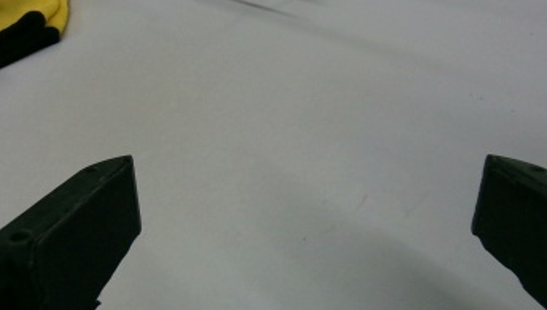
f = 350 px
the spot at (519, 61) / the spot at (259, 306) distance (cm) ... 17.7
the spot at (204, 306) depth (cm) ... 13.9
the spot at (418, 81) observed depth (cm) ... 18.5
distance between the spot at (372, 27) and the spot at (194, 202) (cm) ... 15.9
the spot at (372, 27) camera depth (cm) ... 22.4
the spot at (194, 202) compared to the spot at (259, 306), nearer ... spot at (259, 306)
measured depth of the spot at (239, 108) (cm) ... 20.5
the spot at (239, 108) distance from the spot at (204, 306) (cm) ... 11.0
